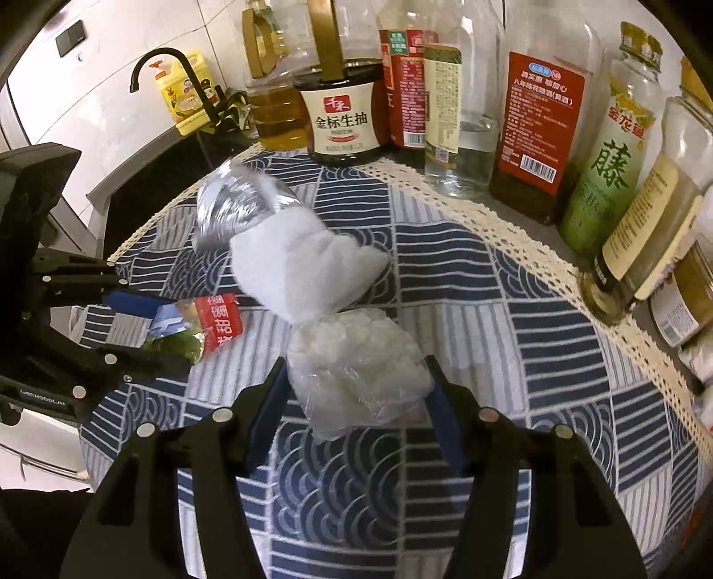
In this image, the depth of the point at (465, 441) is roughly 6.6 centimeters.
The segment joining the point at (283, 125) and the point at (234, 445) has a length of 36.5 centimeters.
The point at (195, 92) has a depth from the camera of 48.8 centimeters.
The point at (551, 171) and the point at (159, 115) differ in depth, and the closer of them is the point at (551, 171).
Looking at the point at (283, 125) and the point at (462, 429), the one further back is the point at (283, 125).
From where the picture was taken, the point at (234, 445) is about 6.7 centimeters away.
